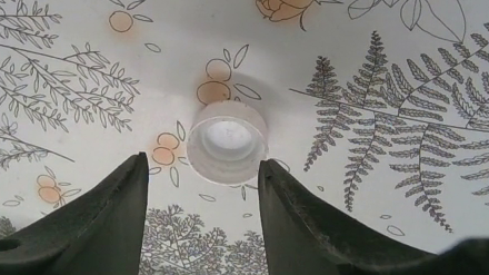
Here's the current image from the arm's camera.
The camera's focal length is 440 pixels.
The white cap @ (228, 141) sits 24 mm from the gripper's fingertips.
